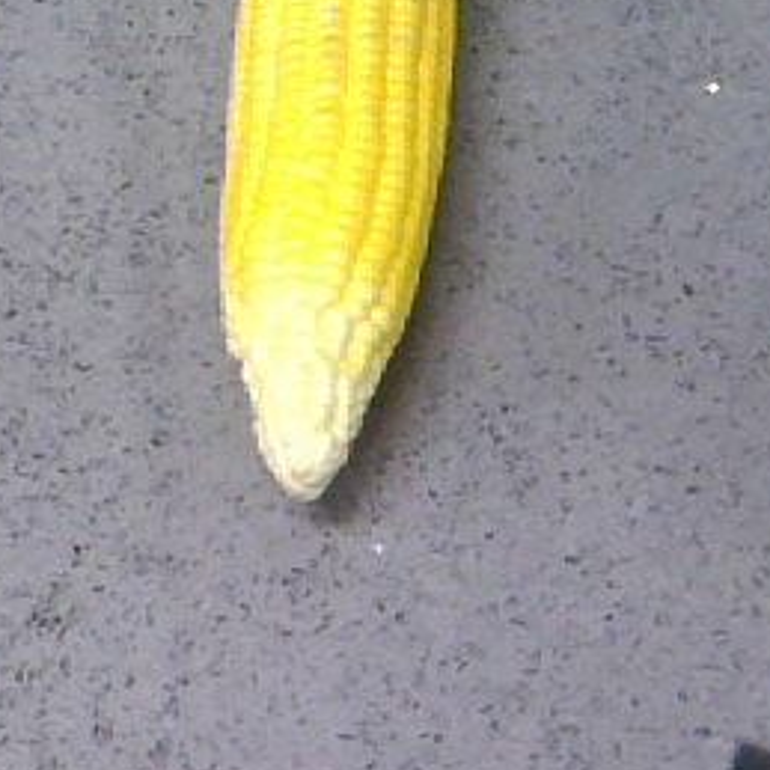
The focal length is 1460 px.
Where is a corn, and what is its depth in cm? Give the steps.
Pixel: (346, 13)
Edge pixels: (226, 155), (439, 173)
Apparent size = √((439 − 226)² + (173 − 155)²) = 214 px
Physical size ≈ 4.5 cm
Depth = focal length × physical size ÷ apparent size = 1460 × 4.5 ÷ 214 = 30.7 cm
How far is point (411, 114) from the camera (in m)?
0.30
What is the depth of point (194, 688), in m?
0.28
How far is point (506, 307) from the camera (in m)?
0.32
